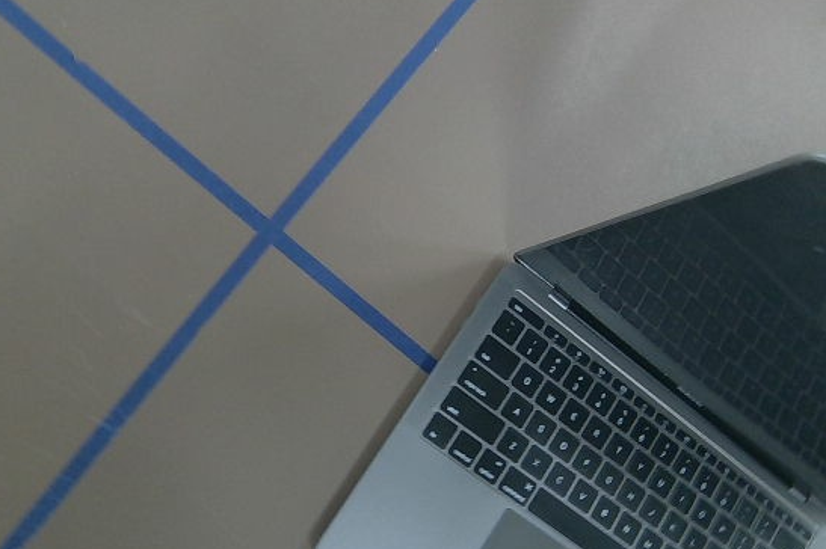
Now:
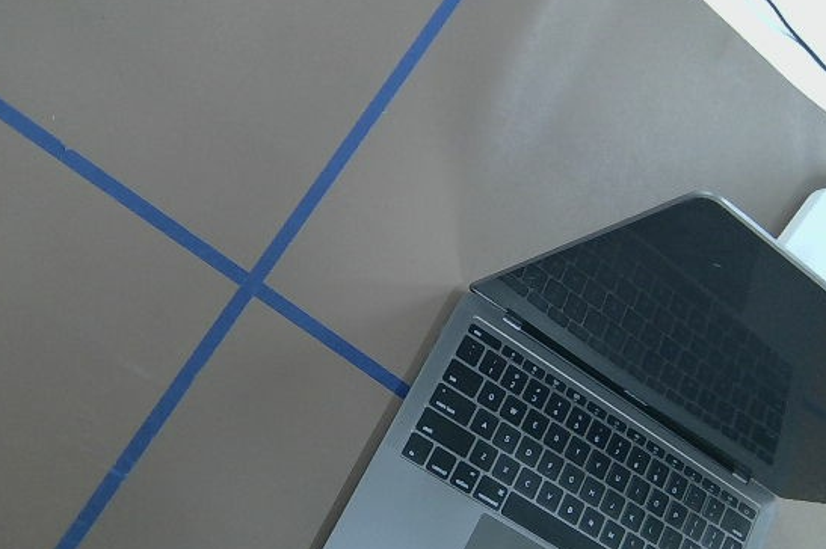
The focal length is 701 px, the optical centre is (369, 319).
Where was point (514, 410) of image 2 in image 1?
[551, 398]
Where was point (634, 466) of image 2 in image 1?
[681, 472]
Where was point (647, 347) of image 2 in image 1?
[713, 340]
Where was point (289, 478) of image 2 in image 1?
[295, 450]
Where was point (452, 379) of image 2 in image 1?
[485, 357]
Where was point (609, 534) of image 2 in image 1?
[645, 543]
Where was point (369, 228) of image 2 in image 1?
[407, 181]
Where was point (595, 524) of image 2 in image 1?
[631, 530]
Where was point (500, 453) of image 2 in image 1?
[532, 443]
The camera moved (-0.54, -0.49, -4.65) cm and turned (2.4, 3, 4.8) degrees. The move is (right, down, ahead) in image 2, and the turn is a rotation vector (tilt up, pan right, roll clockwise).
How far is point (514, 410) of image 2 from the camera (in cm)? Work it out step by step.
Match in image 1: (551, 398)
Lens distortion: small
Corrected for the turn = (551, 398) rotated by (-2.4, -3, -4.8) degrees = (520, 413)
Shift in x = 520 − 514 = 6 px, too small to triangulate
Depth by eye ≈ 47.8 cm
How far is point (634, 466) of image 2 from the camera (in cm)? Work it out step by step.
Match in image 1: (681, 472)
Lens distortion: small
Corrected for the turn = (681, 472) rotated by (-2.4, -3, -4.8) degrees = (653, 474)
Shift in x = 653 − 634 = 19 px
Pixels from centre = 653 − 369 = 284 px
Depth = (focal length × move right − pixels from centre × move ahead) ÷ shift = (701 × (-0.54) − 284 × (-4.65)) ÷ 19 = (-378.54 − (-1320.6)) ÷ 19 = 942.06 ÷ 19 = 49.6 cm
